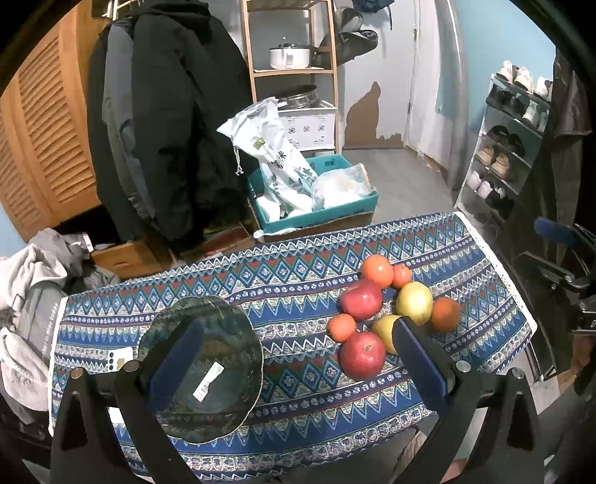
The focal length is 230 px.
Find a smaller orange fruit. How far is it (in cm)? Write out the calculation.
Location: (342, 325)
Opposite edges: (331, 336), (352, 317)
Span in pixels = sqrt((352 - 331)^2 + (336 - 317)^2) = 28 px
Real span ≈ 4.4 cm
Distance = focal length * real span / span in pixels = 230 * 4.4 / 28 = 36.1 cm
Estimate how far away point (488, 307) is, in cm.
35.2
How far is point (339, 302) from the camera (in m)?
0.404
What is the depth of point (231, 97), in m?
0.524
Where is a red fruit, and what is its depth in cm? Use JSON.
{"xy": [402, 274], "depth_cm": 39.7}
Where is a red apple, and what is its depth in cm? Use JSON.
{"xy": [361, 299], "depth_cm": 33.9}
